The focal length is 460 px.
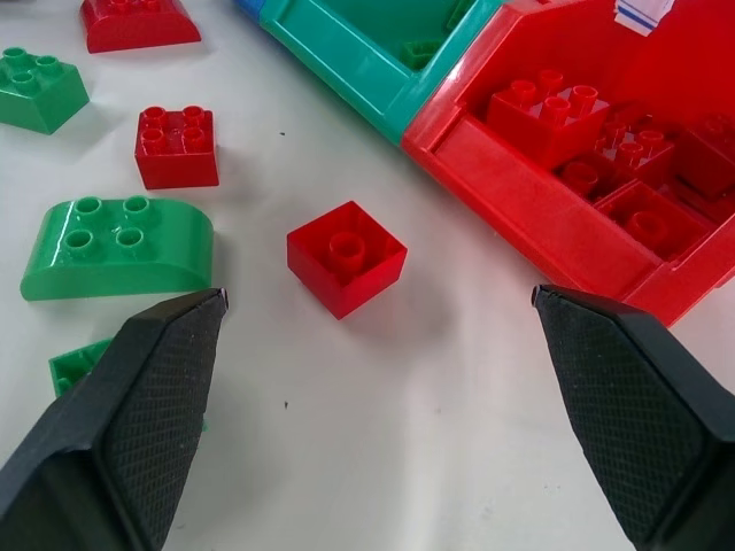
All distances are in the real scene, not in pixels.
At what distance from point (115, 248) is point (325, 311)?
0.078 meters

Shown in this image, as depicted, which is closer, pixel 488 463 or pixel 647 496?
pixel 647 496

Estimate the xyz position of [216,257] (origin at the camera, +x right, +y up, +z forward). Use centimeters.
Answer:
(-5.9, 0.7, 18.5)

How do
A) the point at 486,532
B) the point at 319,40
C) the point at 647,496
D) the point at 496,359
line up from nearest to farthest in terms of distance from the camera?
the point at 647,496 → the point at 486,532 → the point at 496,359 → the point at 319,40

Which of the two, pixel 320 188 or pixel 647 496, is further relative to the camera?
pixel 320 188

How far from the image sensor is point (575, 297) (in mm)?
88

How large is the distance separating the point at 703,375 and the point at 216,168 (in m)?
0.187

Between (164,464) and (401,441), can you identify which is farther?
(401,441)

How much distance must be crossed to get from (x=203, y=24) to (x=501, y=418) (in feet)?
0.985

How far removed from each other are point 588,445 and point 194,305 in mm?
77

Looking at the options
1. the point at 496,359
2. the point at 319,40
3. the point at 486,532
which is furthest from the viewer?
the point at 319,40

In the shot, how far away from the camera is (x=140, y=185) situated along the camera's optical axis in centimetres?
20.2

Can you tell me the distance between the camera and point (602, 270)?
0.160 metres

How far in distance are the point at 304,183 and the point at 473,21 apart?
10.2 cm

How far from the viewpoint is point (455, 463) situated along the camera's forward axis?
14.8cm

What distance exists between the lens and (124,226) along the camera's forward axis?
0.158 meters

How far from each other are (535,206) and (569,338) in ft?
0.320

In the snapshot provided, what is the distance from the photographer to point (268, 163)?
0.737 ft

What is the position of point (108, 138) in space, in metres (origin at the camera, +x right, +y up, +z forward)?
(-0.122, 0.067, 0.218)

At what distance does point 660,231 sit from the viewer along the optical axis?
0.177 meters

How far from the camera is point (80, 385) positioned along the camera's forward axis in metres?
0.062

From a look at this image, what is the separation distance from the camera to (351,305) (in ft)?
0.559

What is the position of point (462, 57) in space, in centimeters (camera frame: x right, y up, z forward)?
(4.3, 9.1, 18.7)
